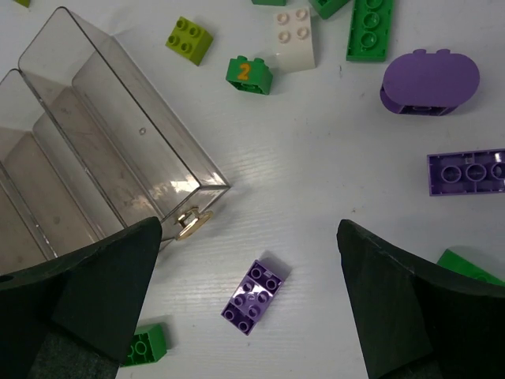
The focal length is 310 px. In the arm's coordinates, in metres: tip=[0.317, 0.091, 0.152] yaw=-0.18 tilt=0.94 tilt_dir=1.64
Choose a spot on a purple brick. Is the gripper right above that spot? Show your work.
Purple brick: at (254, 296)
Spot straight below the gripper: (303, 211)
Gap right in the image ≈ -0.040 m
Gap up in the image ≈ -0.076 m
Image right, in the arm's axes = (cos(yaw), sin(yaw)) = (cos(-0.18), sin(-0.18)) = (0.984, -0.179)
Image up, in the arm's axes = (-sin(yaw), cos(yaw)) = (0.179, 0.984)
Move = gap right × image right + gap up × image up = -0.040 × (0.984, -0.179) + (-0.076) × (0.179, 0.984) = (-0.053, -0.068) m
New position = tip + move = (0.317, 0.091) + (-0.053, -0.068) = (0.264, 0.023) m
Distance to move = √((-0.053)² + (-0.068)²) = 0.086 m
Lined up (within 0.02 m)? 0.086 ≥ 0.02, so no
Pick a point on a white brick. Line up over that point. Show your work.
White brick: at (293, 28)
Spot straight below the gripper: (303, 211)
Gap right in the image ≈ -0.003 m
Gap up in the image ≈ 0.158 m
Image right, in the arm's axes = (cos(yaw), sin(yaw)) = (cos(-0.18), sin(-0.18)) = (0.984, -0.179)
Image up, in the arm's axes = (-sin(yaw), cos(yaw)) = (0.179, 0.984)
Move = gap right × image right + gap up × image up = -0.003 × (0.984, -0.179) + 0.158 × (0.179, 0.984) = (0.025, 0.156) m
New position = tip + move = (0.317, 0.091) + (0.025, 0.156) = (0.342, 0.247) m
Distance to move = √(0.025² + 0.156²) = 0.158 m
Lined up before moving (within 0.02 m)? 0.158 ≥ 0.02, so no
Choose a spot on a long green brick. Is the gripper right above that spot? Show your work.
Long green brick: at (370, 30)
Spot straight below the gripper: (303, 211)
Gap right in the image ≈ 0.059 m
Gap up in the image ≈ 0.152 m
Image right, in the arm's axes = (cos(yaw), sin(yaw)) = (cos(-0.18), sin(-0.18)) = (0.984, -0.179)
Image up, in the arm's axes = (-sin(yaw), cos(yaw)) = (0.179, 0.984)
Move = gap right × image right + gap up × image up = 0.059 × (0.984, -0.179) + 0.152 × (0.179, 0.984) = (0.085, 0.139) m
New position = tip + move = (0.317, 0.091) + (0.085, 0.139) = (0.402, 0.230) m
Distance to move = √(0.085² + 0.139²) = 0.163 m
Lined up (within 0.02 m)? 0.163 ≥ 0.02, so no
